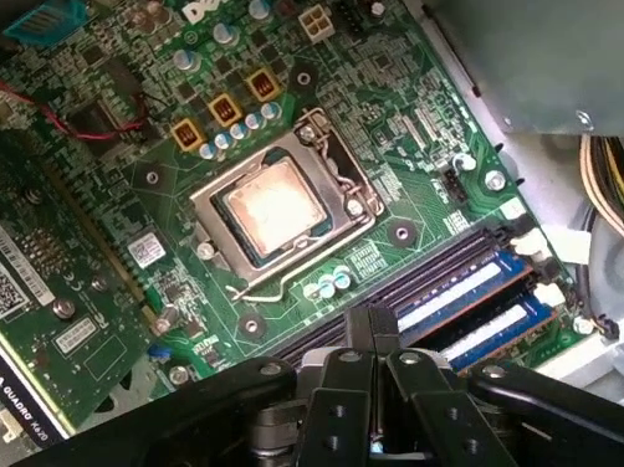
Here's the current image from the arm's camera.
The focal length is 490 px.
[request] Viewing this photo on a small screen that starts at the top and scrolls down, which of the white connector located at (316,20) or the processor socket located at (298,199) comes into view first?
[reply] the white connector
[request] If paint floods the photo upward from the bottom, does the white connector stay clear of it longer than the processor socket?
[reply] yes
